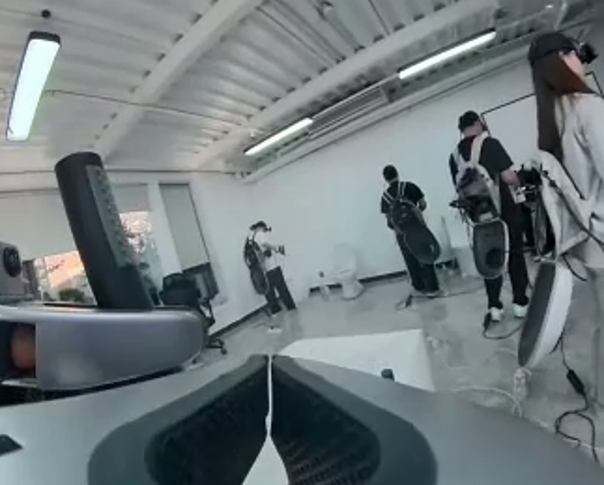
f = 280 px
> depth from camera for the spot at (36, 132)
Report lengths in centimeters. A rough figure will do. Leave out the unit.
197
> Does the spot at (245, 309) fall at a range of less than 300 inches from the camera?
yes
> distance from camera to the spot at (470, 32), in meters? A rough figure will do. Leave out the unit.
2.58
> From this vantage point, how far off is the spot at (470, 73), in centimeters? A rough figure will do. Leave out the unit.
314
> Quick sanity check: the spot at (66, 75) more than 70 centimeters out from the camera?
yes
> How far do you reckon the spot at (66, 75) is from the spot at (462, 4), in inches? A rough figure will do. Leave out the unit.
143
